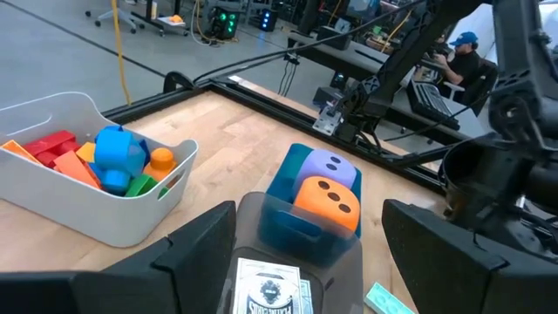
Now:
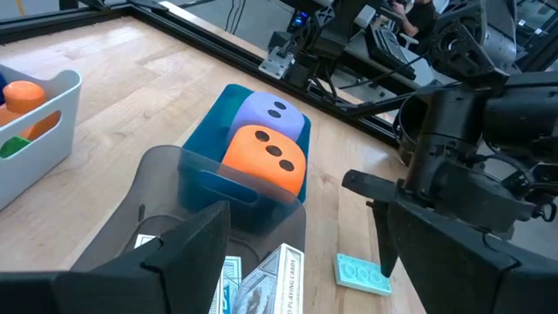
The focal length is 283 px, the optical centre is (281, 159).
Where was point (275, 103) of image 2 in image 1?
[332, 158]
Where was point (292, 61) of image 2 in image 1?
[341, 120]
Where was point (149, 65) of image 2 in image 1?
[227, 129]
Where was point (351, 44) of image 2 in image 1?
[394, 100]
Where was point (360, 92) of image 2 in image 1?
[403, 142]
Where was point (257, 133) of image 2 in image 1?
[320, 182]
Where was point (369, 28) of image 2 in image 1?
[410, 84]
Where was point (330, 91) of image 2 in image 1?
[374, 143]
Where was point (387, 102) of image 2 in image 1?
[431, 153]
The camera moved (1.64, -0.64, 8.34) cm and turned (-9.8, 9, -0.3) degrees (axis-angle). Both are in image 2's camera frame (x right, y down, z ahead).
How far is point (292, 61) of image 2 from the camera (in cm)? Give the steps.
In image 1: (341, 120)
Lens distortion: small
Without the rotation = (341, 120) rotated by (9.8, -9, 0.3) degrees = (297, 70)
Parallax in y = 70 − 61 = 9 px, too small to triangulate
Depth ≈ 59.1 cm
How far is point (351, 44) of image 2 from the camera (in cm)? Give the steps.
In image 1: (394, 100)
Lens distortion: small
Without the rotation = (394, 100) rotated by (9.8, -9, 0.3) degrees = (350, 52)
Parallax in y = 52 − 44 = 8 px, too small to triangulate
Depth ≈ 90.8 cm
